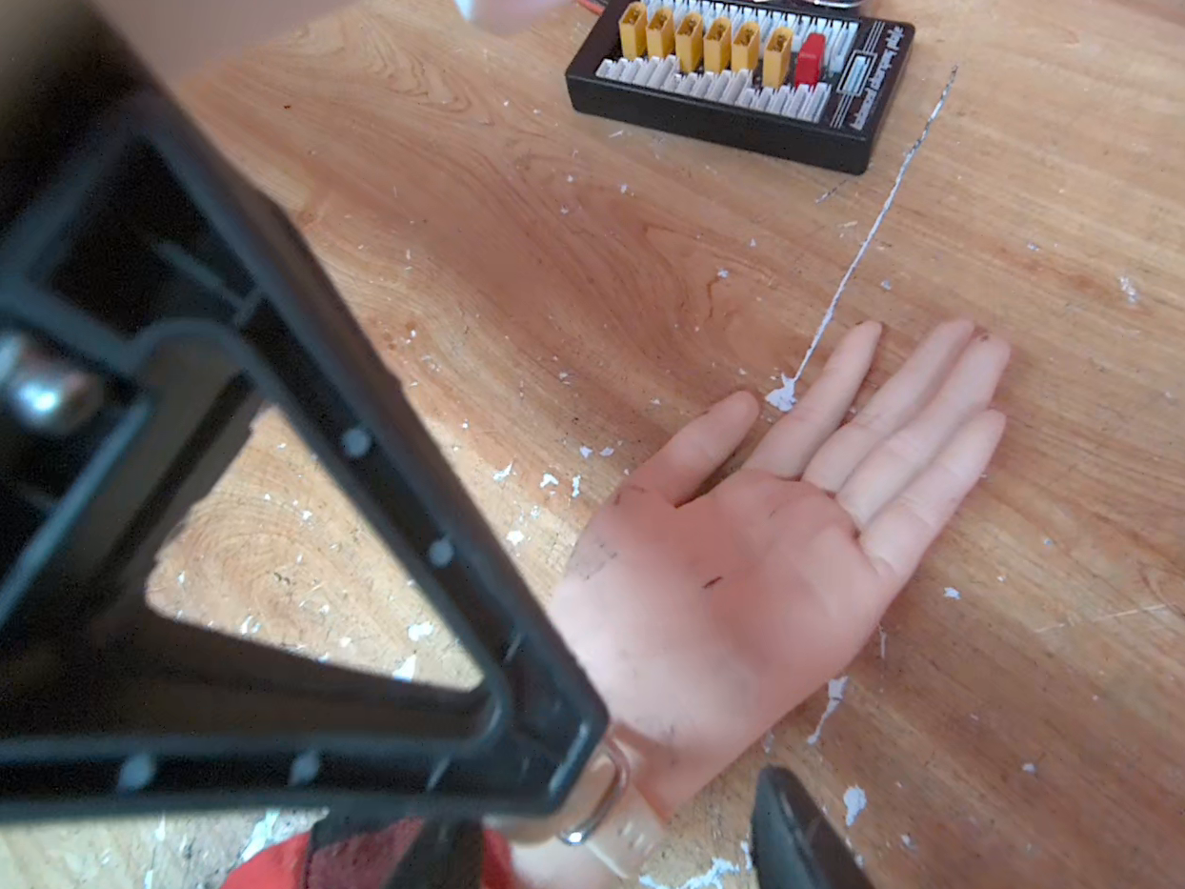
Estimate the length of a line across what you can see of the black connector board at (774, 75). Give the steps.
Real size ≈ 14.2 cm
Endpoints: (586, 37), (890, 100)
Size in the image = √((890 − 586)² + (100 − 37)²) = 310 px
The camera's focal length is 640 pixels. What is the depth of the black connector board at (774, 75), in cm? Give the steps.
Distance from the camera = focal length × real size ÷ size in the image = 640 × 14.2 ÷ 310 = 29.3 cm
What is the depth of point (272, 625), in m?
0.230
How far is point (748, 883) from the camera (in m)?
0.178
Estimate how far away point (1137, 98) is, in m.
0.266
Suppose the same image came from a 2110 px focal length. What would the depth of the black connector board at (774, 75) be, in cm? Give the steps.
Distance from the camera = focal length × real size ÷ size in the image = 2110 × 14.2 ÷ 310 = 96.7 cm
